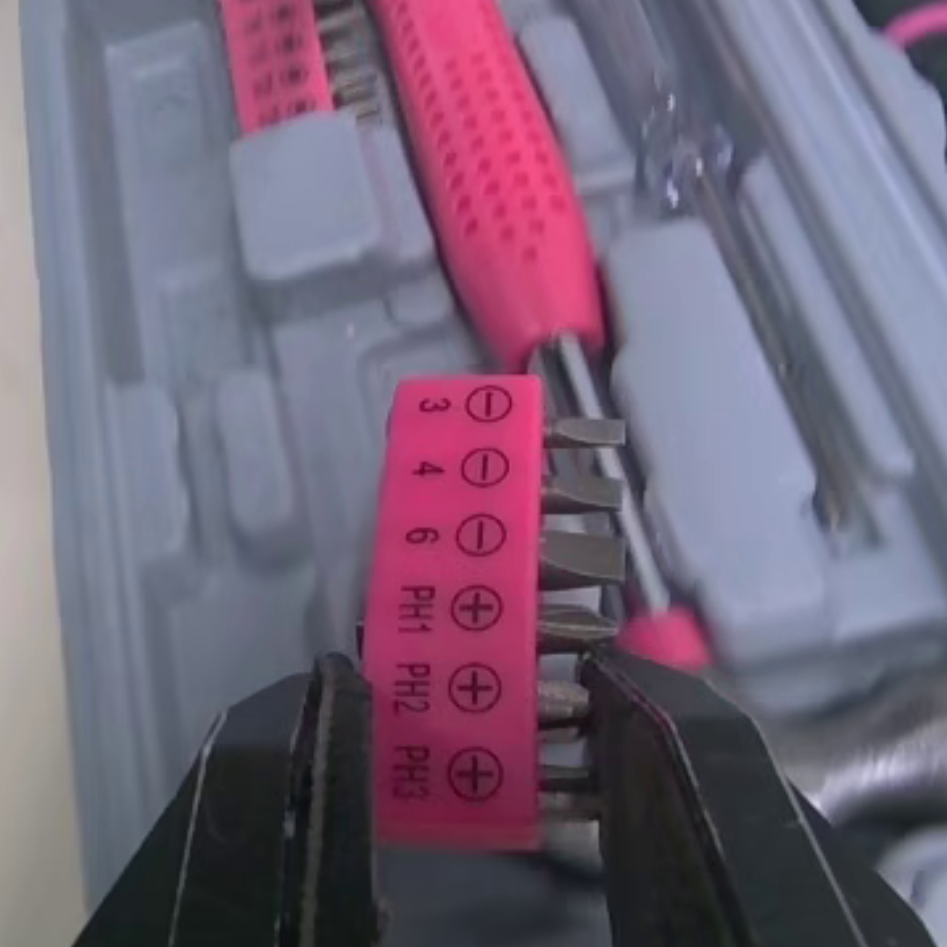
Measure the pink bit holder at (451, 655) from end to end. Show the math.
Real span ≈ 4.9 cm
Edge pixels: (449, 844), (456, 377)
Apparent span = √((456 − 449)² + (844 − 377)²) = 467 px
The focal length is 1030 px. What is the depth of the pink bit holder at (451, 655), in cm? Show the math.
Depth = focal length × real span ÷ apparent span = 1030 × 4.9 ÷ 467 = 10.8 cm
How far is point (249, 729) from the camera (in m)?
0.082
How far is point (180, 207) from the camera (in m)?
0.178
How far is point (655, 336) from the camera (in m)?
0.140
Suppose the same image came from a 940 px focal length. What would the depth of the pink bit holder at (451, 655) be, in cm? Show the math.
Depth = focal length × real span ÷ apparent span = 940 × 4.9 ÷ 467 = 9.9 cm
